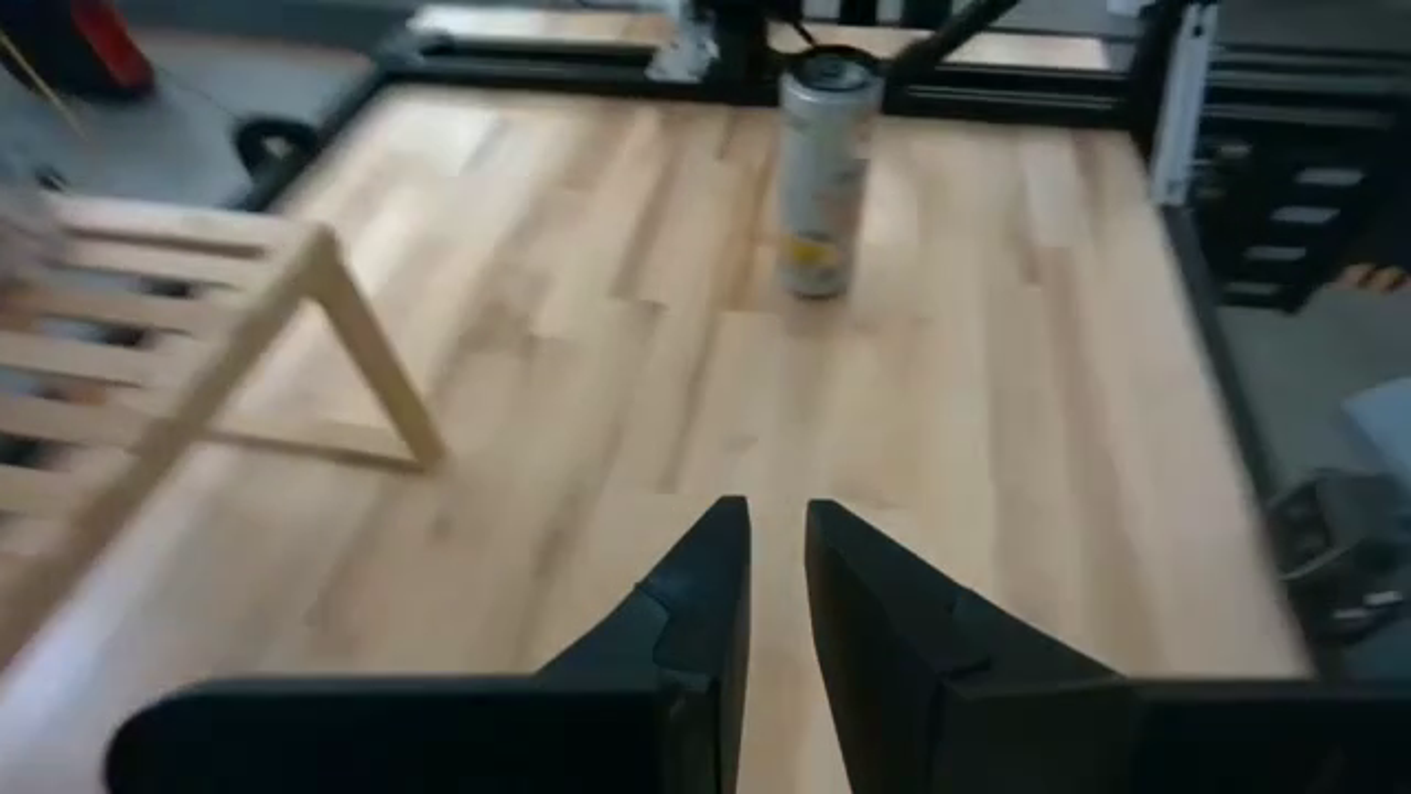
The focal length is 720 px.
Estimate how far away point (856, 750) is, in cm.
8.2
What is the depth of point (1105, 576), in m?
0.369
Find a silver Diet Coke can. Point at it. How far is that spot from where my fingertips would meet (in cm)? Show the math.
Where the fingertips would meet: at (778, 528), depth ≈ 11.0 cm
Silver Diet Coke can: at (830, 89), depth ≈ 39.8 cm
Forward = object depth − fingertip depth = 39.8 − 11.0 = 28.8 cm
Right of the fingertips ≈ 5.6 cm
Down from the fingertips ≈ -19.5 cm
Total distance = √(forward² + right² + down²) = √(28.8² + 5.6² + (-19.5)²) = 35.2 cm
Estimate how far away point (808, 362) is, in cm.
47.1
